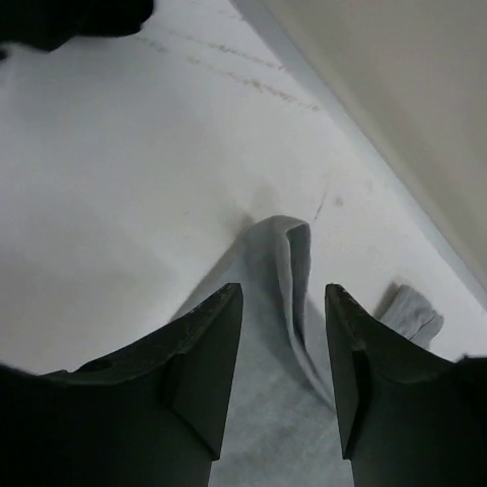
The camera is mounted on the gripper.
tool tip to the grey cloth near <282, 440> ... 14.9 cm
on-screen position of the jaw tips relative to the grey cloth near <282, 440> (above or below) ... above
